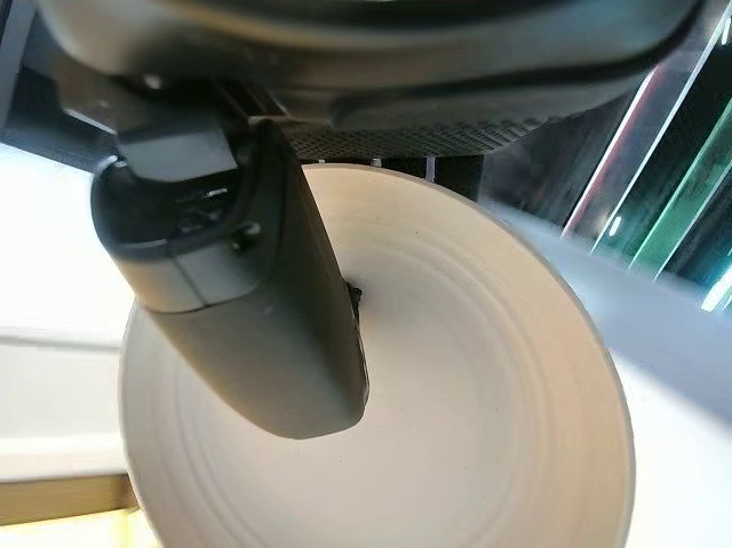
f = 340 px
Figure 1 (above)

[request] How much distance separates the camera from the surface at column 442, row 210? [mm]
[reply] Looks like 100 millimeters.
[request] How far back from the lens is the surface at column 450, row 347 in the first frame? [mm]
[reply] Maybe 131 millimeters.
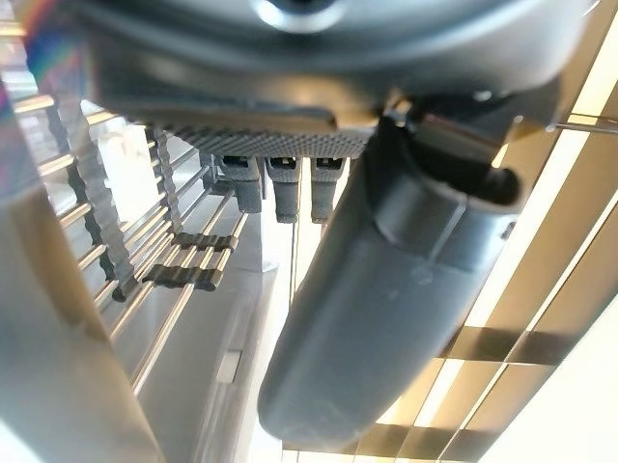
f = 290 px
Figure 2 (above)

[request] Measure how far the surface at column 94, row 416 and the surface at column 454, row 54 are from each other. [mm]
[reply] approx 137 millimeters
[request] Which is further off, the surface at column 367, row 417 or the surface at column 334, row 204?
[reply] The surface at column 334, row 204 is the more distant one.
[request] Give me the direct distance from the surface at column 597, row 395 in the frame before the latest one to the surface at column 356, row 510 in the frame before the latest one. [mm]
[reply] I'd say 104 millimeters.
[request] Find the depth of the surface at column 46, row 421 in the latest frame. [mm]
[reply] 77 millimeters or so.
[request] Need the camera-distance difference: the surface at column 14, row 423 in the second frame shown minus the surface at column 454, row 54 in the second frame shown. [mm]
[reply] 26 millimeters.
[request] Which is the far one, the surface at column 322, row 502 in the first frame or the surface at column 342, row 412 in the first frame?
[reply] the surface at column 322, row 502 in the first frame
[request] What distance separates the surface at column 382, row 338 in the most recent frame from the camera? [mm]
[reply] The camera is 55 millimeters from the surface at column 382, row 338 in the most recent frame.
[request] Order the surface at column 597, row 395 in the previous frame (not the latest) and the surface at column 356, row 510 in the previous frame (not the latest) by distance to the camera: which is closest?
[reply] The surface at column 597, row 395 in the previous frame (not the latest) is closer to the camera.
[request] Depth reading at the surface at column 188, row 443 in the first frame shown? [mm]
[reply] Depth: 154 millimeters.
